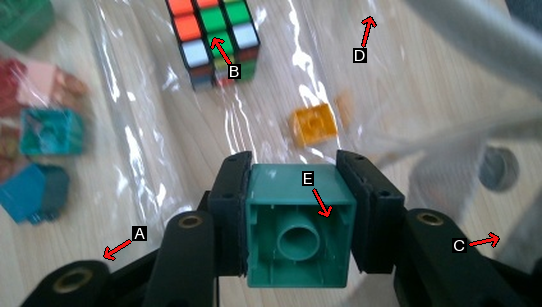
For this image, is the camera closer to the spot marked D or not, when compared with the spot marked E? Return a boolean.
False

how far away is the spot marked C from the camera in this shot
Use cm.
27.6 centimetres.

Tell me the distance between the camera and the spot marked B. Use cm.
19.2 centimetres.

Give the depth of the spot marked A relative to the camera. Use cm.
21.8 centimetres.

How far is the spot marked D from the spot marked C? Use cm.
25.6 centimetres.

